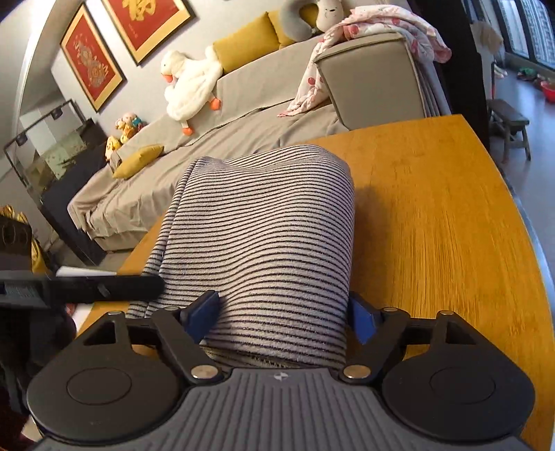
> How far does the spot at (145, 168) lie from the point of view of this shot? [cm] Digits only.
157.8
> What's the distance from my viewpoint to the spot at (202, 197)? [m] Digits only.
0.190
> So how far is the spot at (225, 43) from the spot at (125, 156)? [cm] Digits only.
139.3
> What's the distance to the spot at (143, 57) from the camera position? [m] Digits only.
1.436
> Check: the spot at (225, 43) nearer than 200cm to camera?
yes
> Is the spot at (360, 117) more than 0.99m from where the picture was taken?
no
